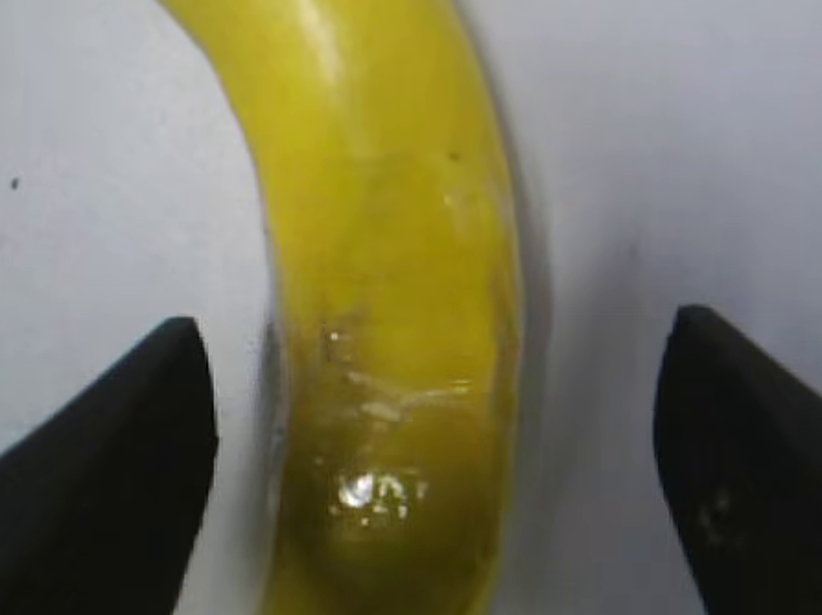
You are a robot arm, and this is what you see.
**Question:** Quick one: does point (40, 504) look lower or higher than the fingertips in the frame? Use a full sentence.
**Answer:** Point (40, 504) is lower in the frame.

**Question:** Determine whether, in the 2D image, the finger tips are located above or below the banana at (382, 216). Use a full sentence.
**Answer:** In the 2D image, the finger tips are below the banana at (382, 216).

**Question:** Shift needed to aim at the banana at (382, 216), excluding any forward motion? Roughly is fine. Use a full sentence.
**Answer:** To center the banana at (382, 216) on the tool axis, the gripper moves 0 inches to the left and 1 inch up.

